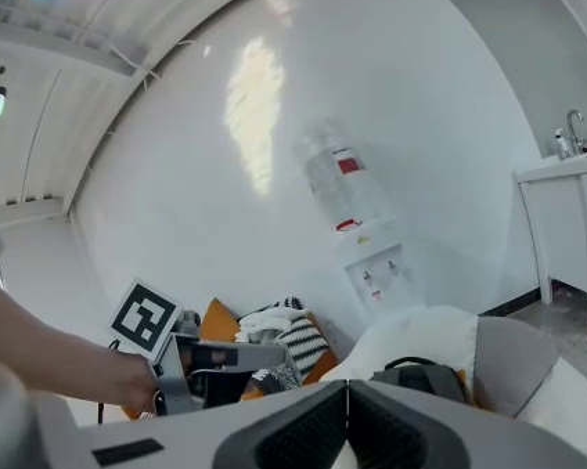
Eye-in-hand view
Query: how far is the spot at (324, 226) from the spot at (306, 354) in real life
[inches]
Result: Approximately 25.9 inches.
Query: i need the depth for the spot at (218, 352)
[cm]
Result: The spot at (218, 352) sits about 20.1 centimeters away.
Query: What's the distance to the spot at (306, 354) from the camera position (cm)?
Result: The spot at (306, 354) sits about 85.7 centimeters away.
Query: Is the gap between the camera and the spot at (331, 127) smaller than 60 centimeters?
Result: No.
